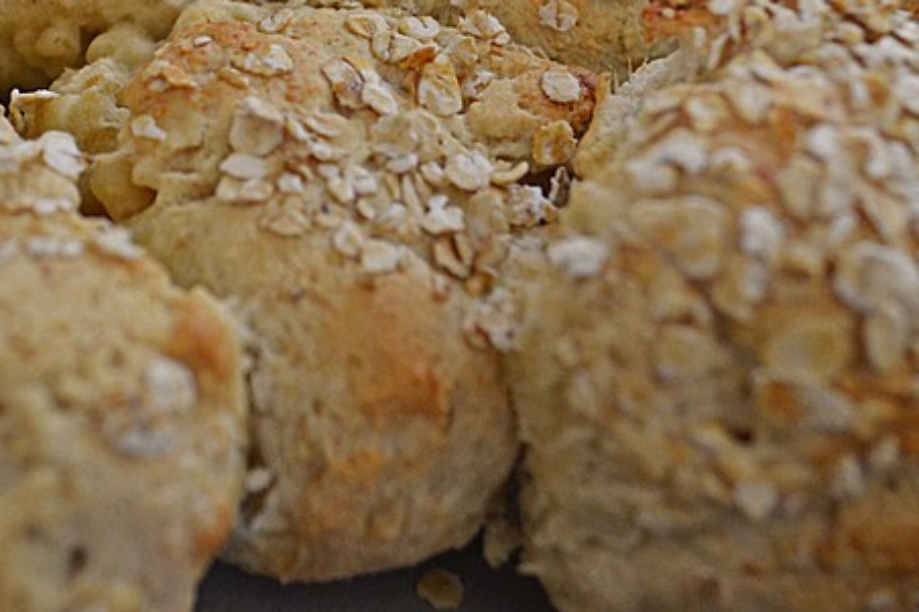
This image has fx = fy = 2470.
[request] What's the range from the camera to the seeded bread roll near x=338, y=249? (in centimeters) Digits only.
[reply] 27.0
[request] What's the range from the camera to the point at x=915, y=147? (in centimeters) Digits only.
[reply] 26.1
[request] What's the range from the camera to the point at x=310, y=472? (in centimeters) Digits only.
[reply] 26.5
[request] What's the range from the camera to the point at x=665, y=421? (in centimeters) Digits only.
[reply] 25.3
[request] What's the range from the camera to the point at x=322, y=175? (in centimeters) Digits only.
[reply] 27.5
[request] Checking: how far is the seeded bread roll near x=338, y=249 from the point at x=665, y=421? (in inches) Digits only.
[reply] 1.6
